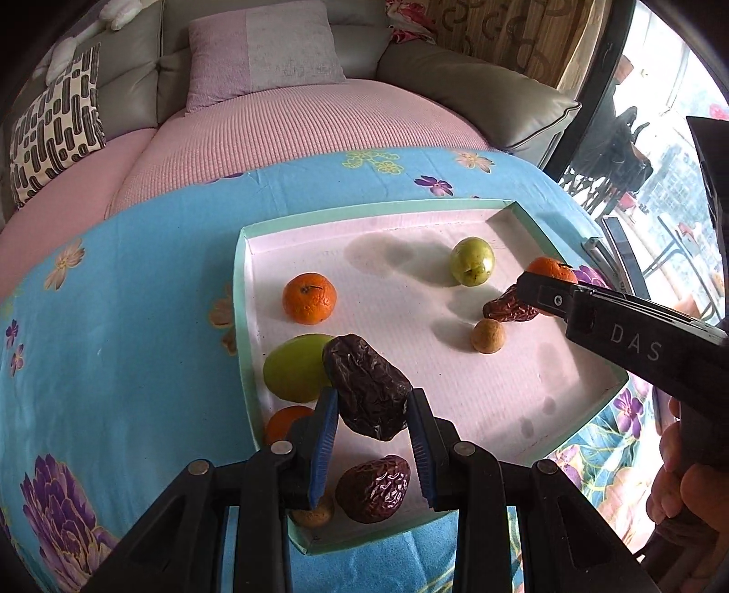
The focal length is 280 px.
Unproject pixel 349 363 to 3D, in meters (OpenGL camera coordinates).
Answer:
(-0.009, -0.019, -0.125)

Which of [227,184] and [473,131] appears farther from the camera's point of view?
[473,131]

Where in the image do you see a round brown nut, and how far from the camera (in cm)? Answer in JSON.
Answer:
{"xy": [488, 335], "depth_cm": 18.6}

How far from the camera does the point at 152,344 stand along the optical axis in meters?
0.173

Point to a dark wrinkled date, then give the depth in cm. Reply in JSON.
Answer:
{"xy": [365, 388], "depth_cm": 11.8}

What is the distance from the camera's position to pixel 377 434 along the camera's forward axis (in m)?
0.116

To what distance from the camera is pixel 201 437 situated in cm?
14.8

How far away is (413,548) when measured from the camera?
13.0cm

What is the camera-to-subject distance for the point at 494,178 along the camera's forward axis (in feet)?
1.157

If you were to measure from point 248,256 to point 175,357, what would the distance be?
3.94 inches

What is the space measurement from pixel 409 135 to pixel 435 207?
10.10 inches

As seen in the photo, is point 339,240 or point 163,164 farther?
point 163,164

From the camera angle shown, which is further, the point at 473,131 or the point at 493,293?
the point at 473,131

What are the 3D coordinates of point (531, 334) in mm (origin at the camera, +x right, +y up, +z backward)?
(143, -11, -217)

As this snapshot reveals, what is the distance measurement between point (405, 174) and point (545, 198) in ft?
0.789

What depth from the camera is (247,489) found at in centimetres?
5.7

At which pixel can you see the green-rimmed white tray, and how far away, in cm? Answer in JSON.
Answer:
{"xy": [242, 319], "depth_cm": 16.9}

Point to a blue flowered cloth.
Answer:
(114,319)

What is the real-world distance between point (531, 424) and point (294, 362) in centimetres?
17.6

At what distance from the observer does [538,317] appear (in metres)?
0.227

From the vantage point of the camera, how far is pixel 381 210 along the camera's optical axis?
0.238 m
